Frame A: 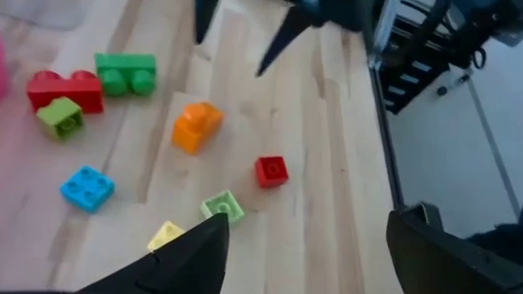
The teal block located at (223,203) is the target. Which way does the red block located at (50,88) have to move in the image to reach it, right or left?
right
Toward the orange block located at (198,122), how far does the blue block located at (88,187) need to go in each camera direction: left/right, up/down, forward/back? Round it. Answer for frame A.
right 9 centimetres; up 7 centimetres; forward 4 centimetres
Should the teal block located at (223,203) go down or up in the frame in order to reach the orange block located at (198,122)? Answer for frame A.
up
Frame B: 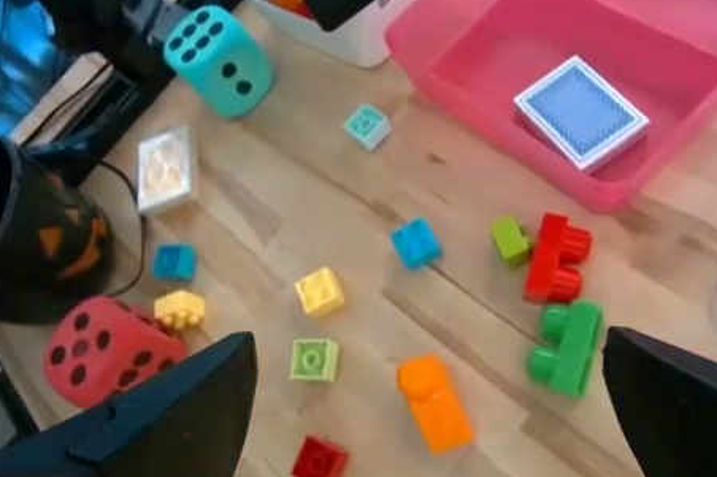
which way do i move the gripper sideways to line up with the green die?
left
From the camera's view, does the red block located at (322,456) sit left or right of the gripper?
left
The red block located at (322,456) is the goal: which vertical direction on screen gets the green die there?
down
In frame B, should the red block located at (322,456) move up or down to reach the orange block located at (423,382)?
up
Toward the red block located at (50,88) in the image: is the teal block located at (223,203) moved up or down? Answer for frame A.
up
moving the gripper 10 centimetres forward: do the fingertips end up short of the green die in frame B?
yep
